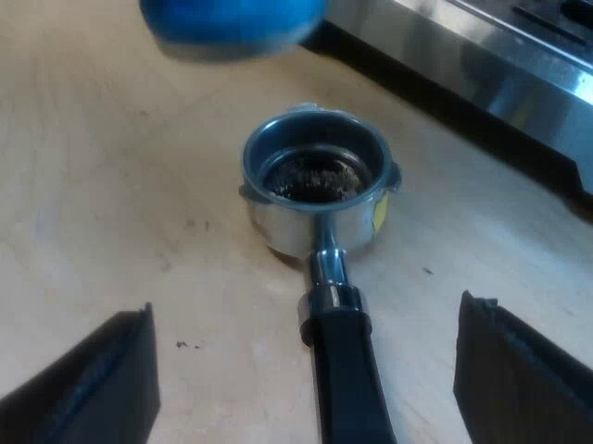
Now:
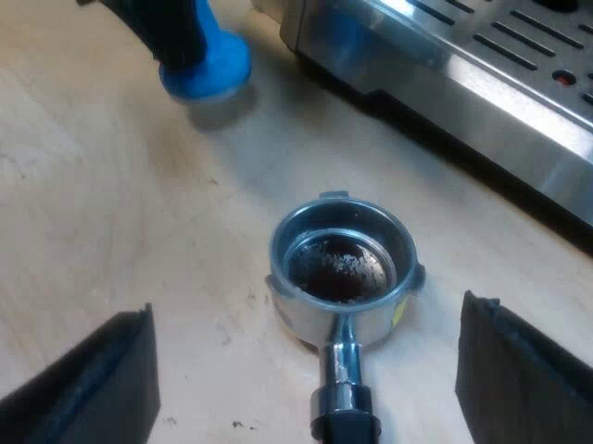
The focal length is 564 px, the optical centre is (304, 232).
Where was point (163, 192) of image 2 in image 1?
[89, 126]
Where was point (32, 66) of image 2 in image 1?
out of view
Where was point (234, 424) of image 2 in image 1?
[178, 344]
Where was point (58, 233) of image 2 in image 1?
out of view
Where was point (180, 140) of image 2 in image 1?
[105, 74]
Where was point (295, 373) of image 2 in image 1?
[240, 293]
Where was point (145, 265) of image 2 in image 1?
[74, 198]
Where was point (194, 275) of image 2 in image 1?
[127, 205]
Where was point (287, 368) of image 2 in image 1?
[232, 289]
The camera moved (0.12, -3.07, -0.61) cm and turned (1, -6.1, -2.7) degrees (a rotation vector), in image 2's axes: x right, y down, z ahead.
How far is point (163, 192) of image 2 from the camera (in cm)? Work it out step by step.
In image 1: (89, 126)
Lens distortion: small
With the camera's turn undone = (89, 126) rotated by (-1, 6.1, 2.7) degrees = (161, 131)
Shift in y = 131 - 192 = -61 px
Pixels from centre = 131 - 232 = -101 px
Depth = (focal length × move down - pixels from centre × move ahead) / shift = (564 × (-3.07) - (-101) × (-0.61)) / (-61) = (-1731.48 - 61.61) / (-61) = -1793.09 / (-61) = 29.4 cm
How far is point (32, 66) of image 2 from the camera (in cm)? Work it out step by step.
In image 1: out of view, so can't triangulate
Estimated depth ≈ 35.8 cm
